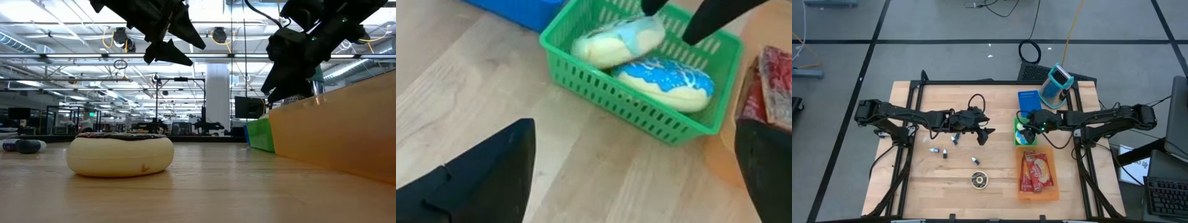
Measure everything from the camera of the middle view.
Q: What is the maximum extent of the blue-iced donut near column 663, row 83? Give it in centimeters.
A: 6.9cm
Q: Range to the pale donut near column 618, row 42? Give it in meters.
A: 0.294m
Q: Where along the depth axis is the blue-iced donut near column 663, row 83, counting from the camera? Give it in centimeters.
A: 28.5cm
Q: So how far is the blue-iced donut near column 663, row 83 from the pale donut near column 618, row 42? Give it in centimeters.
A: 4.7cm
